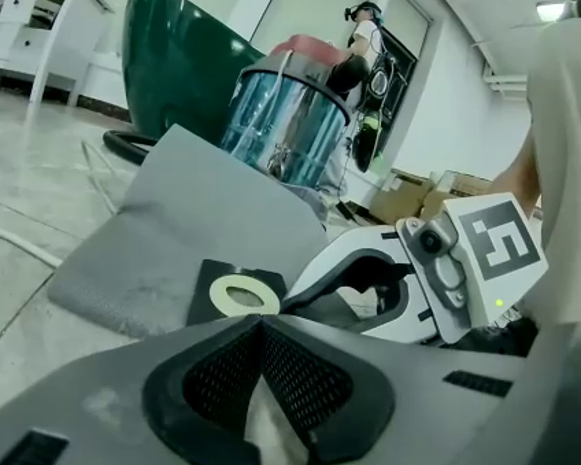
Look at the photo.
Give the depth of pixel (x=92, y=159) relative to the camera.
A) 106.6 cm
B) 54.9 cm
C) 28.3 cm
C
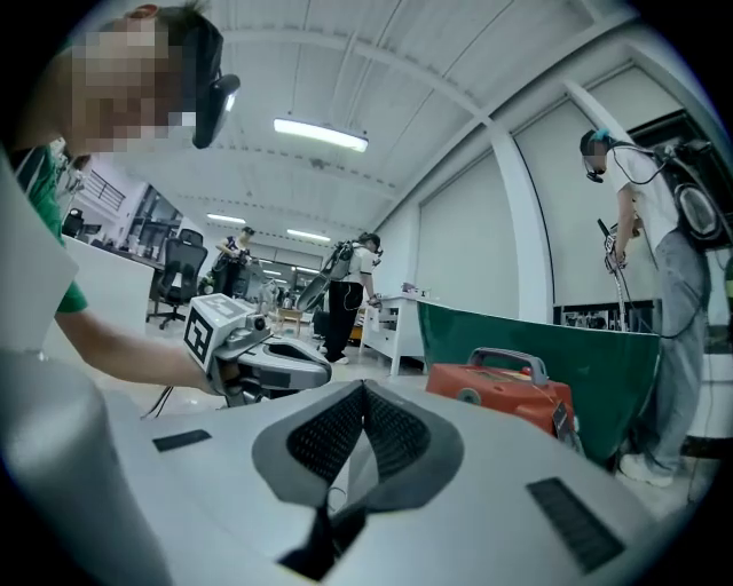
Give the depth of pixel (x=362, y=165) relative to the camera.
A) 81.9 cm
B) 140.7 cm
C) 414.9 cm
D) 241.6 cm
D
